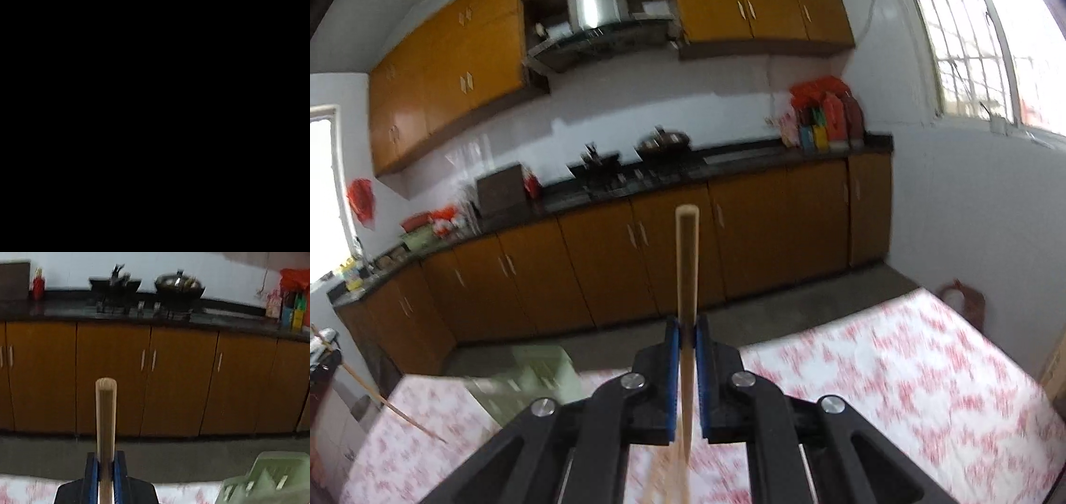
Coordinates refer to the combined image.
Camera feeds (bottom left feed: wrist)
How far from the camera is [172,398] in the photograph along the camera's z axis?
1.553m

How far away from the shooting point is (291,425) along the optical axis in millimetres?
1814

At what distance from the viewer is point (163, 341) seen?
4.653 ft

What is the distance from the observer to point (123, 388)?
1479mm

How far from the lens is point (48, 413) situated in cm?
145.7

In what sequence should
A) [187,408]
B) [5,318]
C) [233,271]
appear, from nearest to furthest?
[5,318] < [187,408] < [233,271]

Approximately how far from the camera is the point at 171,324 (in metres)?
1.393

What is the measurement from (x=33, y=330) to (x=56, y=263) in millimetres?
699

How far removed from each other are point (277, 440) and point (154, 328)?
4.138 ft

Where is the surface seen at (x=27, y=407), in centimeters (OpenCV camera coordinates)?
(-72.9, 16.8, 141.9)

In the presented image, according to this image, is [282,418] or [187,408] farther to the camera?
[282,418]

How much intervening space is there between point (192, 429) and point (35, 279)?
4.740ft

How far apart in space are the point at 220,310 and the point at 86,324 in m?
1.121

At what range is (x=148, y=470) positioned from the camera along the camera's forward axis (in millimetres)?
1412

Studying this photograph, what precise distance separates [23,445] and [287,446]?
1.820m

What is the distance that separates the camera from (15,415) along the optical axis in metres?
1.422

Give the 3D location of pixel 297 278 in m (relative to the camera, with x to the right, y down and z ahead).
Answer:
(1.171, -0.788, 1.833)

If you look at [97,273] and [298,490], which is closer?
[298,490]

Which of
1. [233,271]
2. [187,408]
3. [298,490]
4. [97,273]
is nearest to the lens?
[298,490]

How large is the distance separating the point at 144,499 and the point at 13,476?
4.545 feet

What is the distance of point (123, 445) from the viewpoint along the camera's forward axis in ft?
5.238

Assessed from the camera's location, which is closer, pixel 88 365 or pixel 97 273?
pixel 88 365

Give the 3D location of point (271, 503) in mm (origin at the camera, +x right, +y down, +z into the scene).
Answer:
(144, 142, 270)
